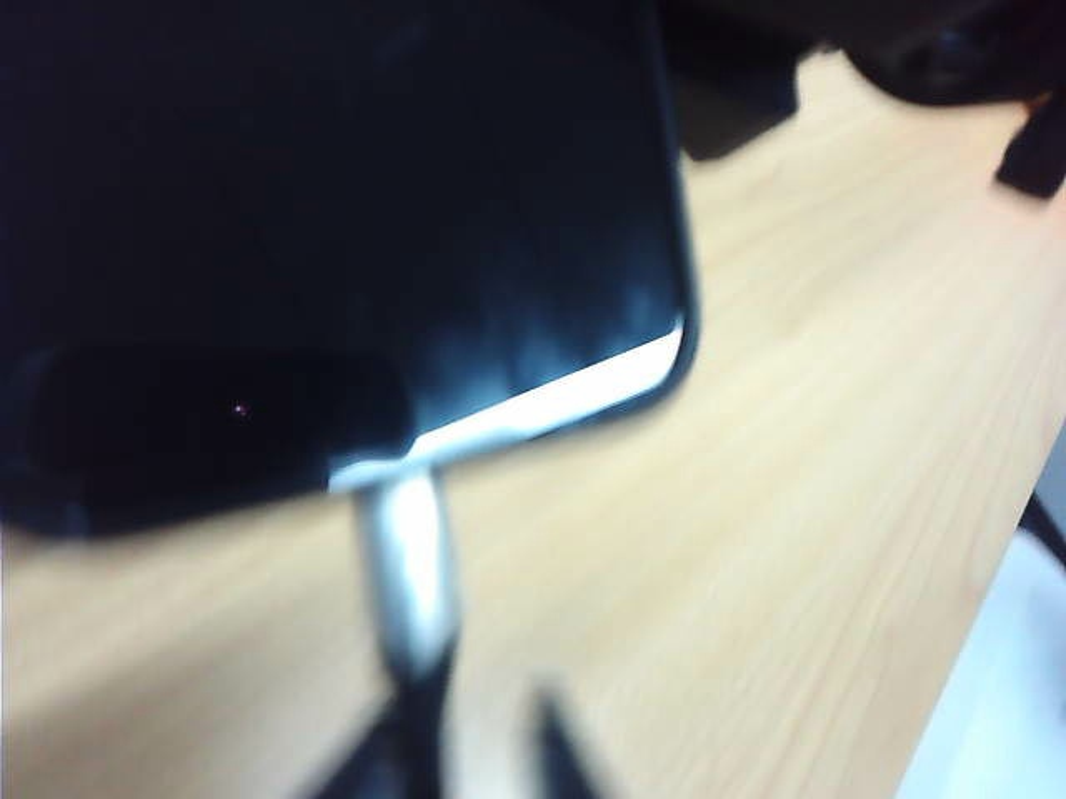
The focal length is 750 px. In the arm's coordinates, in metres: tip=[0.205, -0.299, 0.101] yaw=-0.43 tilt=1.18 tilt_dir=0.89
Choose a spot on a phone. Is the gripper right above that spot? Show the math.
Phone: at (335, 245)
Spot straight below the gripper: (304, 778)
Gap right in the picture ≈ -0.035 m (measured parallel to the ground, though from here the point appears right of the landing spot)
Gap up in the picture ≈ 0.030 m
Picture right, in the arm's axes = (cos(yaw), sin(yaw)) = (cos(-0.43), sin(-0.43)) = (0.909, -0.417)
Picture up, in the arm's axes = (-sin(yaw), cos(yaw)) = (0.417, 0.909)
Move = gap right * picture right + gap up * picture up = -0.035 * (0.909, -0.417) + 0.030 * (0.417, 0.909) = (-0.019, 0.042) m
New position = tip + move = (0.205, -0.299) + (-0.019, 0.042) = (0.186, -0.257) m
Distance to move = sqrt((-0.019)^2 + 0.042^2) = 0.046 m
Lined up (within 0.02 m)? 0.046 >= 0.02, so no
